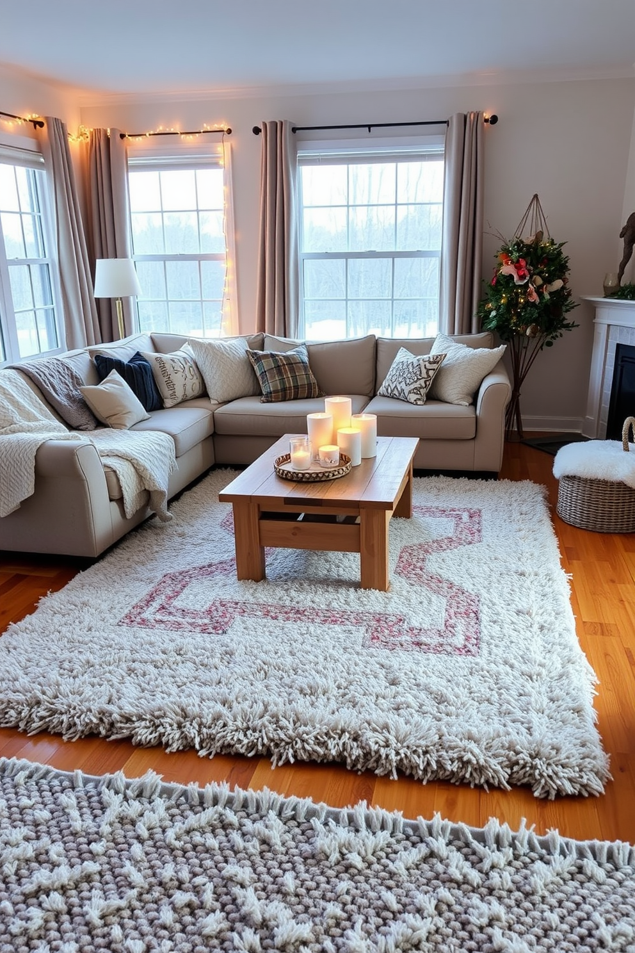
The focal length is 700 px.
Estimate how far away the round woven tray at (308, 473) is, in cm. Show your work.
Edges: (273, 467), (352, 467)
True size ≈ 32.7 cm
Size in the image = 352 - 273 = 79 px
Depth = focal length · true size / size in the image = 700 · 32.7 / 79 = 289.7 cm
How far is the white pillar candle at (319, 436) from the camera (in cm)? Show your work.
Edges: (312, 413), (316, 459)
True size ≈ 20.3 cm
Size in the image = √((316 - 312)² + (459 - 413)²) = 46 px
Depth = focal length · true size / size in the image = 700 · 20.3 / 46 = 308.9 cm
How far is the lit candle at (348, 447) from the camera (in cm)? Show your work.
Edges: (351, 427), (352, 466)
True size ≈ 17.2 cm
Size in the image = √((352 - 351)² + (466 - 427)²) = 39 px
Depth = focal length · true size / size in the image = 700 · 17.2 / 39 = 308.7 cm
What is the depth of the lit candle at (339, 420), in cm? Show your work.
Edges: (336, 396), (336, 444)
True size ≈ 22.2 cm
Size in the image = 444 - 396 = 48 px
Depth = focal length · true size / size in the image = 700 · 22.2 / 48 = 323.8 cm
